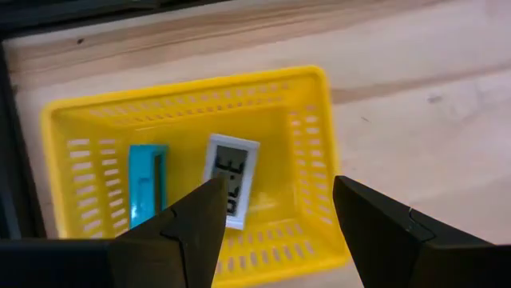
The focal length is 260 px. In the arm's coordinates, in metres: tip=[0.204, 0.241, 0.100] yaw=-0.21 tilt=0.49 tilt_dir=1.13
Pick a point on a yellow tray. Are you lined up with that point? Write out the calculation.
Yellow tray: at (265, 107)
Going straight down, the gripper lands at: (257, 186)
Gap right in the picture ≈ 0.005 m
Gap up in the picture ≈ 0.058 m
Picture right, in the arm's axes = (cos(yaw), sin(yaw)) = (cos(-0.21), sin(-0.21)) = (0.978, -0.208)
Picture up, in the arm's axes = (-sin(yaw), cos(yaw)) = (0.208, 0.978)
Move = gap right · picture right + gap up · picture up = 0.005 · (0.978, -0.208) + 0.058 · (0.208, 0.978) = (0.017, 0.056) m
Target = tip + move = (0.204, 0.241) + (0.017, 0.056) = (0.221, 0.297) m
Distance to move = √(0.017² + 0.056²) = 0.059 m
Lined up (within 0.02 m)? 0.059 ≥ 0.02, so no
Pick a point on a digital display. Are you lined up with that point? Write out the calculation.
Digital display: at (231, 156)
Going straight down, the gripper lands at: (257, 186)
Gap right in the picture ≈ -0.020 m
Gap up in the picture ≈ 0.020 m
Picture right, in the arm's axes = (cos(yaw), sin(yaw)) = (cos(-0.21), sin(-0.21)) = (0.978, -0.208)
Picture up, in the arm's axes = (-sin(yaw), cos(yaw)) = (0.208, 0.978)
Move = gap right · picture right + gap up · picture up = -0.020 · (0.978, -0.208) + 0.020 · (0.208, 0.978) = (-0.015, 0.024) m
Target = tip + move = (0.204, 0.241) + (-0.015, 0.024) = (0.189, 0.265) m
Distance to move = √((-0.015)² + 0.024²) = 0.028 m
Lined up (within 0.02 m)? 0.028 ≥ 0.02, so no
